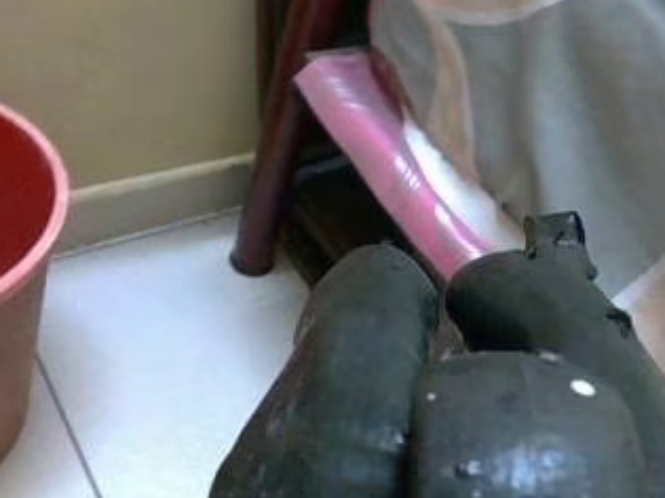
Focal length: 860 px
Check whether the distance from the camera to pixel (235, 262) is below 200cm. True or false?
true

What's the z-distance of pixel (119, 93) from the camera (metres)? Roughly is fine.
About 0.87m.

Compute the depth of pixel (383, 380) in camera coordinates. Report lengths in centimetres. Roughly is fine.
7cm or so.

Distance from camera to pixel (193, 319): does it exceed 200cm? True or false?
false

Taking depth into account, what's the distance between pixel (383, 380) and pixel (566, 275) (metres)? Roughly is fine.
Somewhere around 0.03m.

